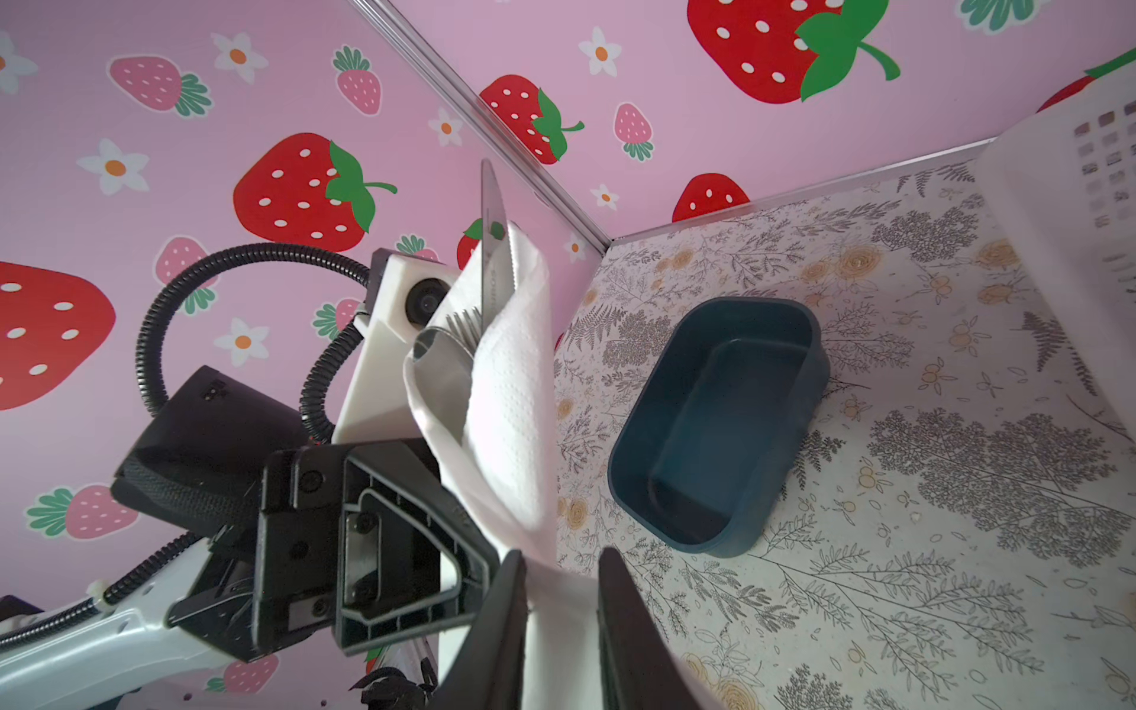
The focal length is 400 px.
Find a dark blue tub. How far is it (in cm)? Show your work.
Pixel: (712, 435)
Edges: (646, 383), (795, 453)
Size in pixels = sqrt((795 - 646)**2 + (453 - 383)**2) = 165 px
Actual size ~ 16.6 cm
Distance from the camera = focal length * actual size / size in pixels = 400 * 16.6 / 165 = 40.2 cm
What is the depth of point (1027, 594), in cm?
23.9
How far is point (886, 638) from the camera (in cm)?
27.2
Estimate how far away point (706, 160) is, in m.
0.610
